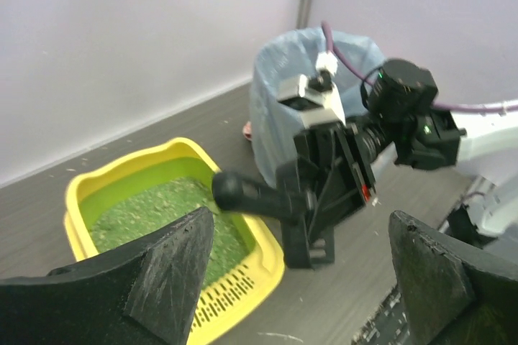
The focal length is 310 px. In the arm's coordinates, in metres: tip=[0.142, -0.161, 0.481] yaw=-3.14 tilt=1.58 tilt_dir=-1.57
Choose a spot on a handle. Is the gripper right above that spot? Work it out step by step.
Handle: pixel (242, 195)
Where the gripper would land: below the picture
Offset right in the picture ~ -0.028 m
Offset up in the picture ~ 0.007 m
Picture right, in the arm's axes = (cos(yaw), sin(yaw)) = (cos(-3.14), sin(-3.14)) = (-1.000, -0.002)
Picture up, in the arm's axes = (-sin(yaw), cos(yaw)) = (0.002, -1.000)
Move = offset right * picture right + offset up * picture up = -0.028 * (-1.000, -0.002) + 0.007 * (0.002, -1.000) = (0.028, -0.007) m
Target = tip + move = (0.142, -0.161) + (0.028, -0.007) = (0.170, -0.168) m
Distance to move = sqrt(0.028**2 + (-0.007)**2) = 0.029 m
Lined up (within 0.02 m)? 0.029 >= 0.02, so no
